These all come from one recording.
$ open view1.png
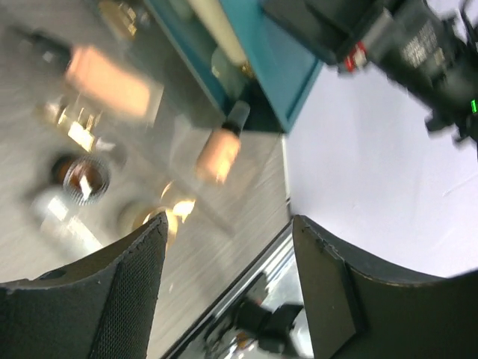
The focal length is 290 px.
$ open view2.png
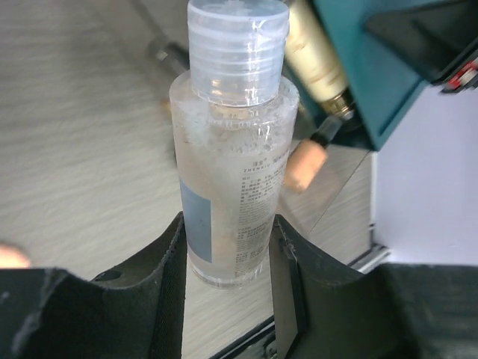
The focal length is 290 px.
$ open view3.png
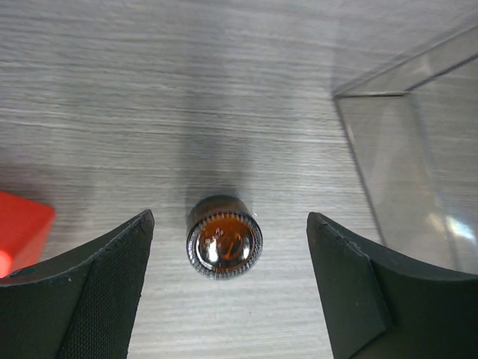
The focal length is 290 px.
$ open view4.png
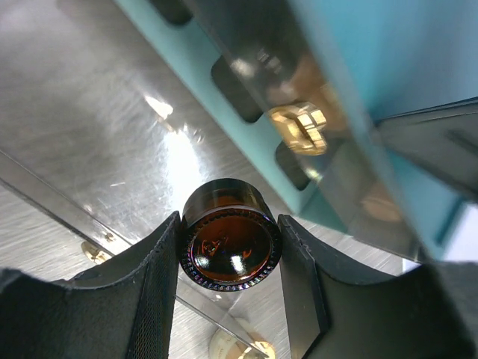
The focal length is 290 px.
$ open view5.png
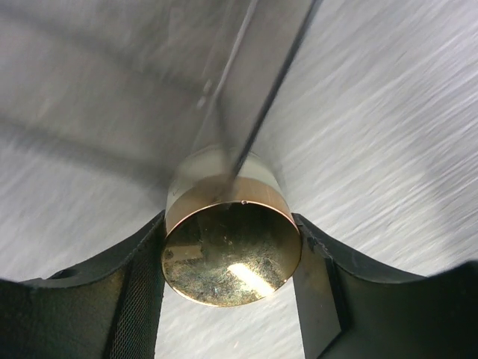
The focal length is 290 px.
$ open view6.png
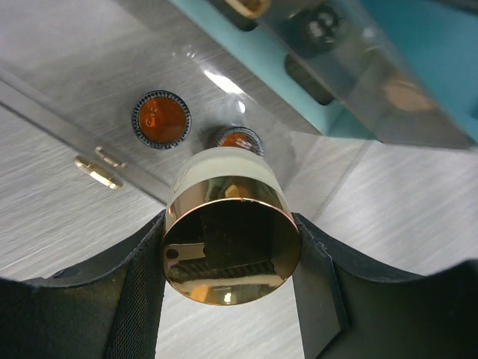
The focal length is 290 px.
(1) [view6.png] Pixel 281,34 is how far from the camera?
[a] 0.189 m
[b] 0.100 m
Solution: a
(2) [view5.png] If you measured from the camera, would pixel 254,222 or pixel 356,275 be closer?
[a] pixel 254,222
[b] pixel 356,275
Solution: b
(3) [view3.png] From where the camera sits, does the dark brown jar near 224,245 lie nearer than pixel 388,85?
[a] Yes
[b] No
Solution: a
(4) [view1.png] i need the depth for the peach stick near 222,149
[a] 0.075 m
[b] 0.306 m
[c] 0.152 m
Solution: b
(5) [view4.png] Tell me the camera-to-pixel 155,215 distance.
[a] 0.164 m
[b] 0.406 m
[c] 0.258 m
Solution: c
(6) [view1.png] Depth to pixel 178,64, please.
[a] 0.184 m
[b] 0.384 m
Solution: b
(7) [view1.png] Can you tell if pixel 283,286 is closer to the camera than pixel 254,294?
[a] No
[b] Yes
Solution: a
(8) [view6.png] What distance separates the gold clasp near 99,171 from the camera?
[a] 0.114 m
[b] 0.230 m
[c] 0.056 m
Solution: b
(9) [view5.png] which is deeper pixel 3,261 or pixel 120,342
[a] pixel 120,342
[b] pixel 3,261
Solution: b
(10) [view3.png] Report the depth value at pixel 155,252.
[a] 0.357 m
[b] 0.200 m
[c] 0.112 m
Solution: b
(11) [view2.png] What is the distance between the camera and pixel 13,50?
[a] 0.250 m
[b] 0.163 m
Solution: a
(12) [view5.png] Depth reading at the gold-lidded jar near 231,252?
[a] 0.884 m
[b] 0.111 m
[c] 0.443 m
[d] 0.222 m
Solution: b
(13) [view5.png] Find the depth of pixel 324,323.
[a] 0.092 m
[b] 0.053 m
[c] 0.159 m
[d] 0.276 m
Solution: a
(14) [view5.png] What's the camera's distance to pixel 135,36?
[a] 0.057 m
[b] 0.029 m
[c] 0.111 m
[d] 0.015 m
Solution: c
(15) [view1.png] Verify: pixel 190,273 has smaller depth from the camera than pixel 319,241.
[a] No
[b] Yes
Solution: a
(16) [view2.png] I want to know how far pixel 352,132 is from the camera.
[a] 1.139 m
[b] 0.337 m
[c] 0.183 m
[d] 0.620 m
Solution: b
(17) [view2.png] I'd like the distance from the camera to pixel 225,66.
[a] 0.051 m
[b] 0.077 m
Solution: b
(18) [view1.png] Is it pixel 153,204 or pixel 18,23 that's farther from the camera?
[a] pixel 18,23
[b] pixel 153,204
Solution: b
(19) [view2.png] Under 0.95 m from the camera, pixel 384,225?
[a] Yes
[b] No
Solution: a
